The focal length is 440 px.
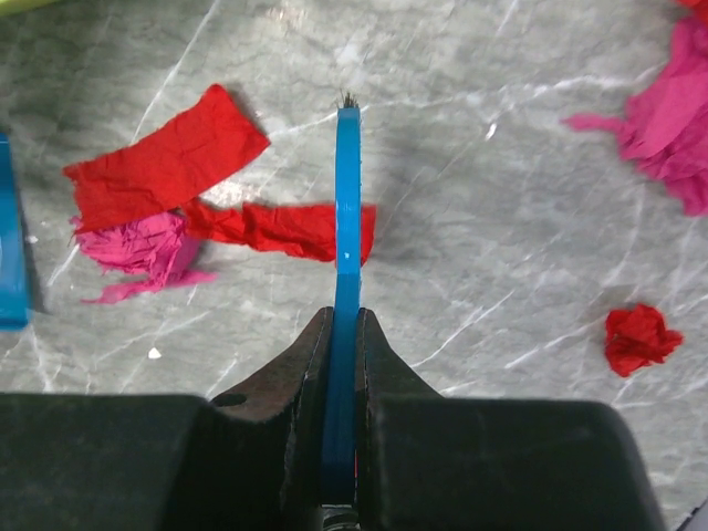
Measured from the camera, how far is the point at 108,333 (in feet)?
0.98

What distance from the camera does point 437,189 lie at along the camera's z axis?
25.3cm

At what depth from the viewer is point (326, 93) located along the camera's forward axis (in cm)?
23.7

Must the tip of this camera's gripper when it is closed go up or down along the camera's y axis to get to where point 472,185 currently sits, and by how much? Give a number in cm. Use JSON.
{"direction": "up", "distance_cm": 6.3}

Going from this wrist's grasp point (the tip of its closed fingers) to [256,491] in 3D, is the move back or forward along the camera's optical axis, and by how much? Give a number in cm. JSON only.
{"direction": "back", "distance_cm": 10.0}

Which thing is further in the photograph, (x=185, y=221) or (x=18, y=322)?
(x=18, y=322)

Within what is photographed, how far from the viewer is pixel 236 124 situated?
0.24 meters

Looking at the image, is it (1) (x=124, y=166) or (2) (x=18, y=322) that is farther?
(2) (x=18, y=322)

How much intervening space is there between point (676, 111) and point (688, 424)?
22.4cm

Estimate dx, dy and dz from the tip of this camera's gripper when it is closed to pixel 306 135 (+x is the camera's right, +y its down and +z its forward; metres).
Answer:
(-0.026, -0.090, 0.096)

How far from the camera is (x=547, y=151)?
0.24 metres

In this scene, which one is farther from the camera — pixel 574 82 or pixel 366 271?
pixel 366 271

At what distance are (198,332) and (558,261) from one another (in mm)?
239

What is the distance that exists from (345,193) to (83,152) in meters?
0.20

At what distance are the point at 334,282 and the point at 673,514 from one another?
32.7cm

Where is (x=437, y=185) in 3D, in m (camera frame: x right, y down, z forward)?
(0.044, -0.045, 0.252)

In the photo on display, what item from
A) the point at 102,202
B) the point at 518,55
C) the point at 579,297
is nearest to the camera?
the point at 518,55

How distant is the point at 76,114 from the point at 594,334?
344 millimetres

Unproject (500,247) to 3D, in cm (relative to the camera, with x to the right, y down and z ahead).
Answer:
(8.4, -1.0, 26.4)

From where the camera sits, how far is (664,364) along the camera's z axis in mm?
290

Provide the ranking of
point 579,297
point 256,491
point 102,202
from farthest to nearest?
point 579,297, point 102,202, point 256,491

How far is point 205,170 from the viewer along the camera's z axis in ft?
0.83

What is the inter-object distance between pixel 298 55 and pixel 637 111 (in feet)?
0.59

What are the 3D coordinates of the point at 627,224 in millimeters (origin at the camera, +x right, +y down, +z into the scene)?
(157, -23, 256)

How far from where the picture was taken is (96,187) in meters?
0.25

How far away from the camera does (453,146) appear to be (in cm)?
24.4

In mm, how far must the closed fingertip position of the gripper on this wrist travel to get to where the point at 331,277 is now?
128
